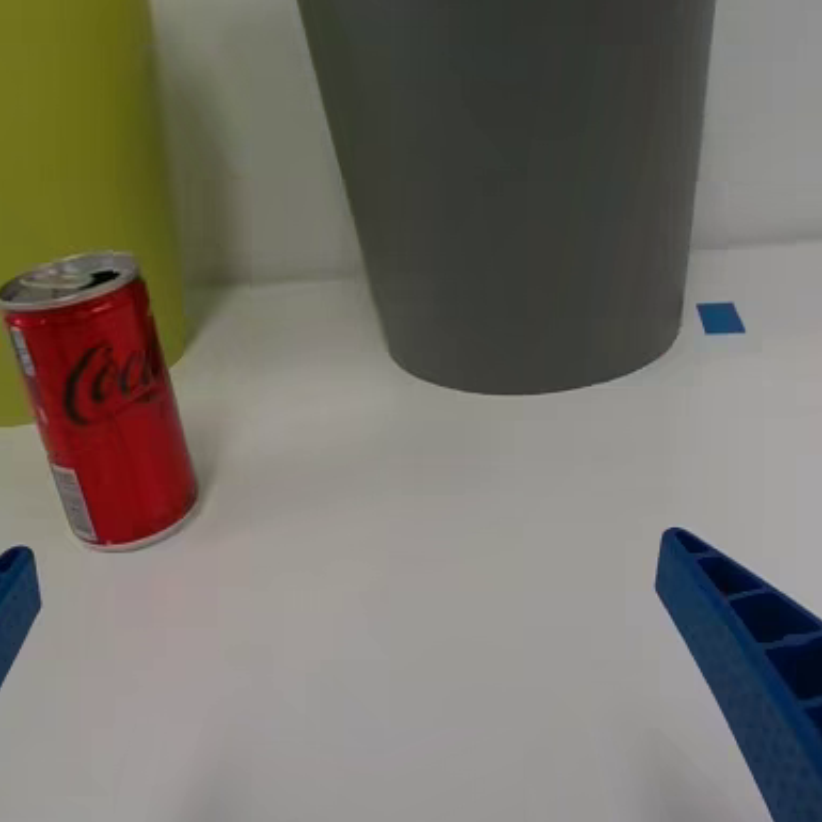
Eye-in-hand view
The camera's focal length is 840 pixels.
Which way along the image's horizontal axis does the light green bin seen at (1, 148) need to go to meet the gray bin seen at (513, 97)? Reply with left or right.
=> right
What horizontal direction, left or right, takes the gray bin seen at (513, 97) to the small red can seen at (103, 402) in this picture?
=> left
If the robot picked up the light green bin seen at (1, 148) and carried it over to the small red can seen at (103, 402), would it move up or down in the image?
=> down
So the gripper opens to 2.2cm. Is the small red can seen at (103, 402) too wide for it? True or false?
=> true
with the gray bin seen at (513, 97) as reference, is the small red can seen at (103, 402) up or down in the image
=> down
